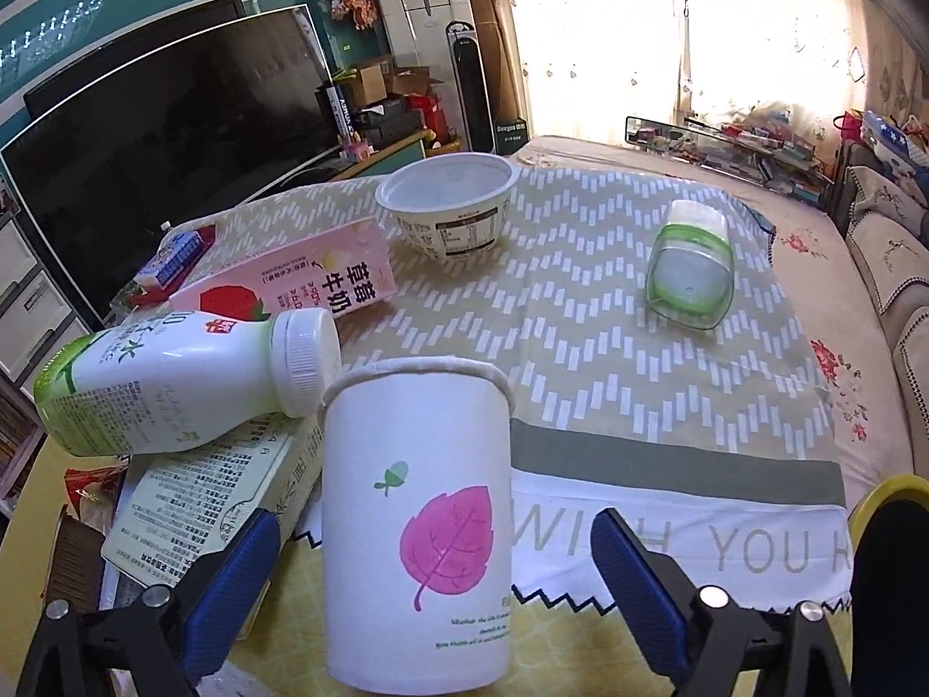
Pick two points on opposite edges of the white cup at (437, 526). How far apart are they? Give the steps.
Actual size: about 5.1 cm
Endpoints: (322, 526), (511, 526)
Size in the image = 511 - 322 = 189 px
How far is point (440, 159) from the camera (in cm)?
25.7
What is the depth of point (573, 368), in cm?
18.7
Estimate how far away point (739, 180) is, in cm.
136.6
